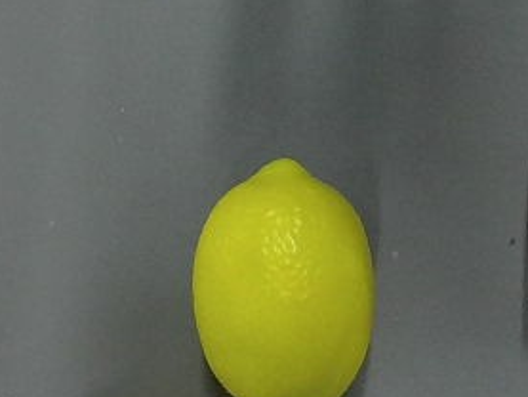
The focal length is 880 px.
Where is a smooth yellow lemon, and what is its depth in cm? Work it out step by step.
Position in the image: (284, 287)
Edge pixels: (223, 382), (347, 200)
Apparent size = sqrt((347 - 223)^2 + (382 - 200)^2) = 220 px
Physical size: about 7.5 cm
Distance = focal length * physical size / apparent size = 880 * 7.5 / 220 = 30.0 cm
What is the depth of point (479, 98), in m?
0.353
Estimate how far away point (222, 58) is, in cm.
36.6
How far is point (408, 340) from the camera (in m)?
0.342
